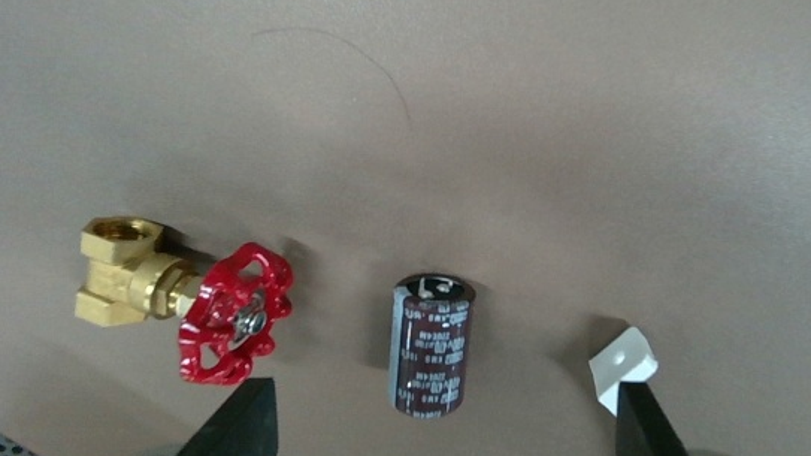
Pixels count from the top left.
### After a 2 cm push forward along its pointing axis, is the end effector still shy of the capacitor?
Yes.

### How far up or down in the gripper frame must the TCP shift to be aligned with the brass valve at pixel (138, 283)? Answer in a sentence.
The up/down offset of the brass valve at pixel (138, 283) from the tool axis, in the gripper's own frame, is 2.7 cm up.

### Is the brass valve at pixel (138, 283) on the gripper's right or left side? Answer in a sentence.
The side of the gripper that the brass valve at pixel (138, 283) is on is the left.

